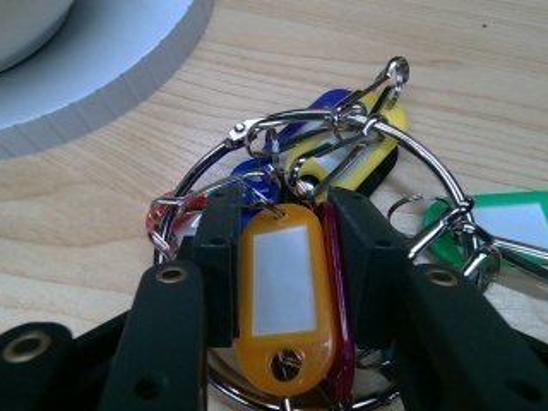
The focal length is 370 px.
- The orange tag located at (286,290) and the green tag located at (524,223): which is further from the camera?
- The green tag.
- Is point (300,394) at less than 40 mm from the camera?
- No.
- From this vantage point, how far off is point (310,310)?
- 7.6 cm.
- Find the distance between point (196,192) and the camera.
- 11.4 cm.
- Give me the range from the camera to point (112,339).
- 6.6 cm.
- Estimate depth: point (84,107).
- 12.8 cm.
